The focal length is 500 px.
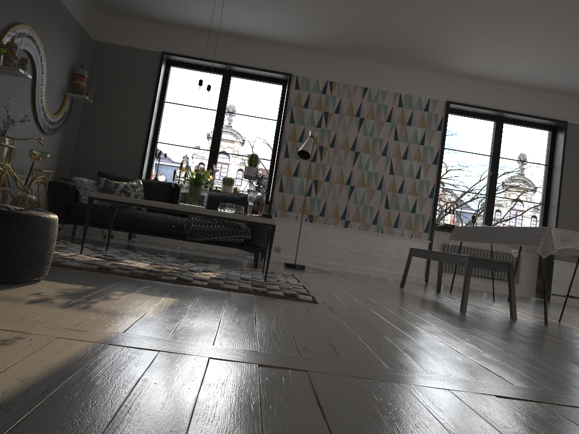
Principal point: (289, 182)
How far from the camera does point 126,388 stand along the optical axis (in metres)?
1.21

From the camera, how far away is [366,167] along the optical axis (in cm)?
705

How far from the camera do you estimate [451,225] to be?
279 inches

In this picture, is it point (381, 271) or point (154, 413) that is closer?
point (154, 413)

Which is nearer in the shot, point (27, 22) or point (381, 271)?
point (27, 22)

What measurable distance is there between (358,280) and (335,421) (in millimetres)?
4542

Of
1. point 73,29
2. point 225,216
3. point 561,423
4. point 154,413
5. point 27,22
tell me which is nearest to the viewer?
point 154,413

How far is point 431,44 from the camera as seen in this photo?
6.26 metres

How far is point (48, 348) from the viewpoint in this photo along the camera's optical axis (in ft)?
4.70

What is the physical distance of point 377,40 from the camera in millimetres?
6374

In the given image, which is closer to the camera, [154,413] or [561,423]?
[154,413]

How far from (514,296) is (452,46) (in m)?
3.38

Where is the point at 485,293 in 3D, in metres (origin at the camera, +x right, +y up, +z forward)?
(2.66, -1.50, 6.77)

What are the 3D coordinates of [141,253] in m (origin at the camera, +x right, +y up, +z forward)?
(-1.40, -0.67, 4.73)

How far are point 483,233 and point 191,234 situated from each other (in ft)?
9.84

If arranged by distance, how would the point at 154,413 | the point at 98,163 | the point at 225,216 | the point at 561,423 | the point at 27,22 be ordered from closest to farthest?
the point at 154,413 < the point at 561,423 < the point at 225,216 < the point at 27,22 < the point at 98,163

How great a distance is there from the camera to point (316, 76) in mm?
7104

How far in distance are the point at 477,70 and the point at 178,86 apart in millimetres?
33551

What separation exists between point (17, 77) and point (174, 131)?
109 feet

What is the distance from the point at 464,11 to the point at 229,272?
364cm

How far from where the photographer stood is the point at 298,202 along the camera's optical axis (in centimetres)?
693

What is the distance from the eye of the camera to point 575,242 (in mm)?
4031

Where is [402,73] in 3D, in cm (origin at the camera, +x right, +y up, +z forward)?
(163, 158, 721)
